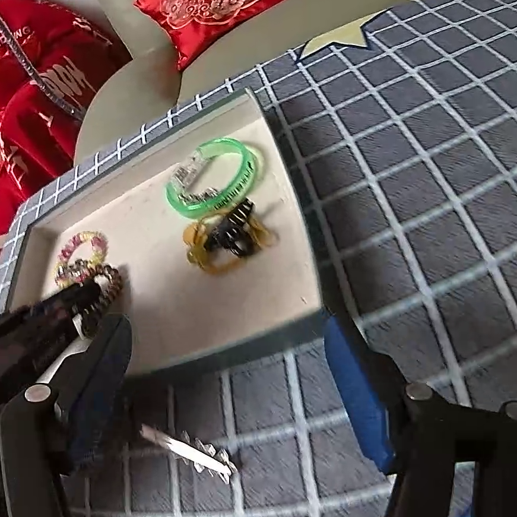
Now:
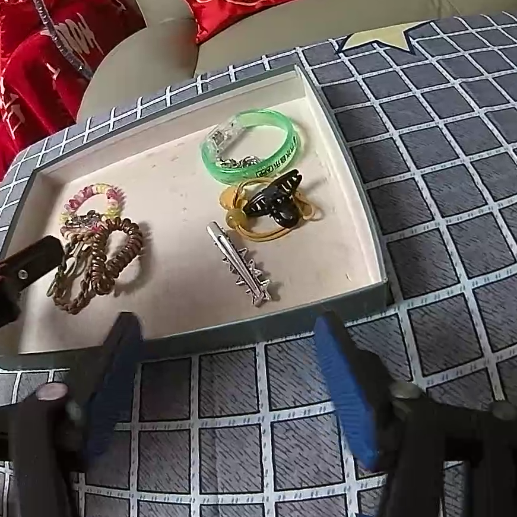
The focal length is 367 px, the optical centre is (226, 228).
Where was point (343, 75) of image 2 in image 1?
[300, 87]
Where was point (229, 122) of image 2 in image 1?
[191, 156]
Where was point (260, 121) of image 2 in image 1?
[221, 150]
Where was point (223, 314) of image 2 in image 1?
[191, 347]
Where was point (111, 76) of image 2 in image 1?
[97, 118]
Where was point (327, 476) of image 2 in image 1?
[291, 496]
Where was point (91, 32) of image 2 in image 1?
[80, 73]
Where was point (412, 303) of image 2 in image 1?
[367, 319]
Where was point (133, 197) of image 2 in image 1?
[114, 241]
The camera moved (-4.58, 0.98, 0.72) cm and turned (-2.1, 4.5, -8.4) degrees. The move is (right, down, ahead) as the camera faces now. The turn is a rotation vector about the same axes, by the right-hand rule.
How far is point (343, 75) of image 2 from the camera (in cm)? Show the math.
In image 1: (300, 87)
Lens distortion: too large to triangulate
Depth ~ 30.6 cm
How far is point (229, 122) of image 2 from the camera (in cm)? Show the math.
In image 1: (191, 156)
Lens distortion: small
Without the rotation = (191, 156) rotated by (2.1, -4.5, 8.4) degrees = (173, 135)
Parallax in x = 173 - 229 = -56 px
Pixels from centre = 173 - 226 = -53 px
Depth = (focal length * move right - pixels from centre * move ahead) / parallax = (367 * (-4.58) - (-53) * 0.72) / (-56) = (-1680.86 - (-38.16)) / (-56) = -1642.7 / (-56) = 29.3 cm
